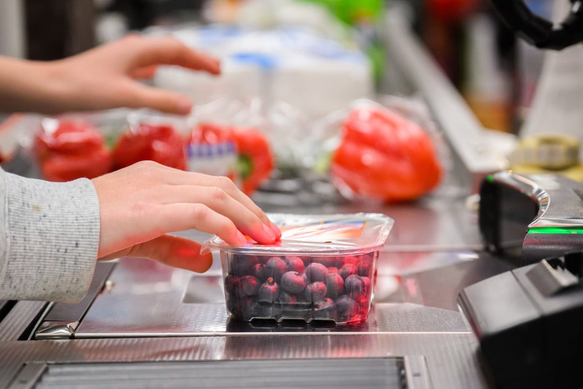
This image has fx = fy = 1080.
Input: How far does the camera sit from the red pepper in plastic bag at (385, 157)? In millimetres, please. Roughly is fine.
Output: 1196
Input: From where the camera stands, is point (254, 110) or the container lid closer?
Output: container lid
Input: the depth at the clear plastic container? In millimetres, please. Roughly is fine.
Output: 766
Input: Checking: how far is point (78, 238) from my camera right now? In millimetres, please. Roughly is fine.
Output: 731
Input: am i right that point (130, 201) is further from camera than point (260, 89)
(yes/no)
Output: No
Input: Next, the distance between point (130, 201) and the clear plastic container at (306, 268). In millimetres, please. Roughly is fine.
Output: 131
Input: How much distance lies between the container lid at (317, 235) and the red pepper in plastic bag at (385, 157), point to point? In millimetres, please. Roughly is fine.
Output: 402
